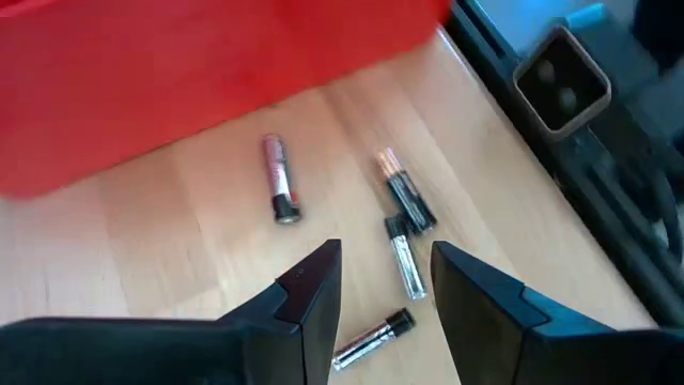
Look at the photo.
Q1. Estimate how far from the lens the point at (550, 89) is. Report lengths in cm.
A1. 17.6 cm.

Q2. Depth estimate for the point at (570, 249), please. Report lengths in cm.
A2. 18.3 cm.

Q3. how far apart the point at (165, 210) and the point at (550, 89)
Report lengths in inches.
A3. 8.5 in.

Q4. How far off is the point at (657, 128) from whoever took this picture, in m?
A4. 0.155 m.

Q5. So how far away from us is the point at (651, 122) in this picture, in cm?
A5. 15.5 cm.

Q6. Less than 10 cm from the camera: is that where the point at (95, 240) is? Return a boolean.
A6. False

